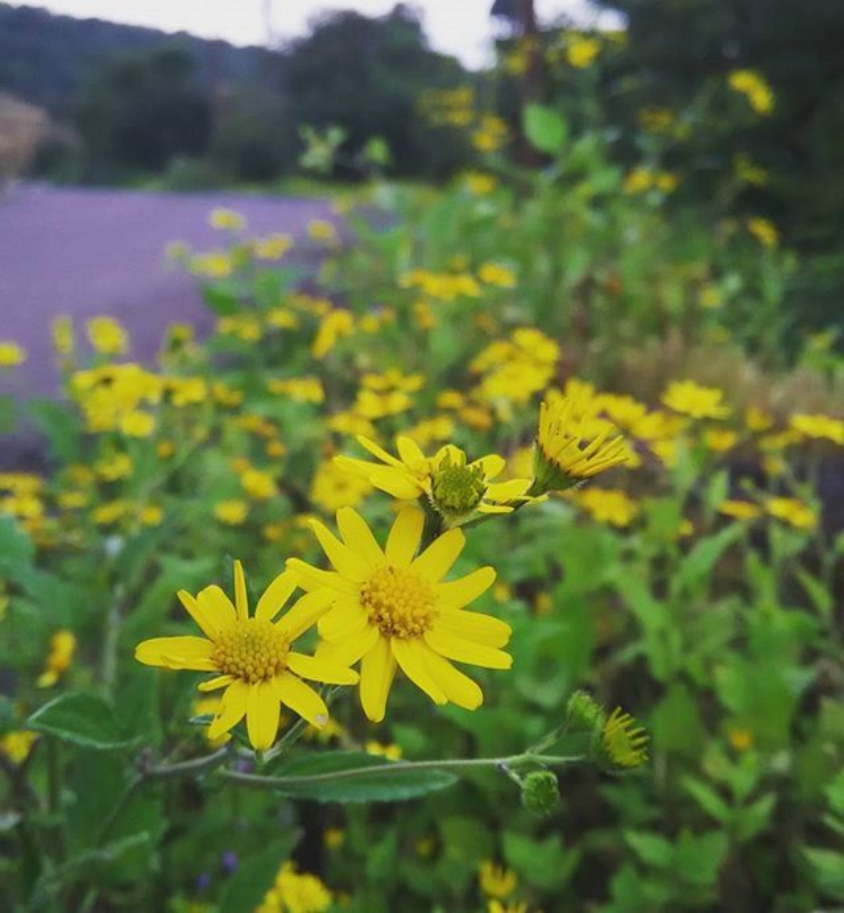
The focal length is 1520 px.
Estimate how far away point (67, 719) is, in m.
0.27
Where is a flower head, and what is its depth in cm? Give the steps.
Position in the image: (404, 610)
Opposite edges: (311, 523), (480, 692)
Apparent size = √((480 - 311)² + (692 - 523)²) = 239 px
Real size ≈ 3.7 cm
Depth = focal length · real size / apparent size = 1520 · 3.7 / 239 = 23.5 cm
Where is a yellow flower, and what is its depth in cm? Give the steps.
Position in the image: (251, 656)
Opposite edges: (180, 600), (354, 682)
Apparent size = √((354 - 180)² + (682 - 600)²) = 192 px
Real size ≈ 2.9 cm
Depth = focal length · real size / apparent size = 1520 · 2.9 / 192 = 23.0 cm
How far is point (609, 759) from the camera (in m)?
0.25
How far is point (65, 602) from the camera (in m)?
0.40
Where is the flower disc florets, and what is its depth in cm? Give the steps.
Position in the image: (251, 651)
Opposite edges: (212, 653), (289, 648)
Apparent size = √((289 - 212)² + (653 - 648)²) = 77 px
Real size ≈ 1.2 cm
Depth = focal length · real size / apparent size = 1520 · 1.2 / 77 = 23.7 cm
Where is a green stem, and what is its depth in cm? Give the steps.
Position in the image: (401, 768)
Opposite edges: (227, 779), (583, 755)
Apparent size = √((583 - 227)² + (779 - 755)²) = 357 px
Real size ≈ 5.8 cm
Depth = focal length · real size / apparent size = 1520 · 5.8 / 357 = 24.7 cm
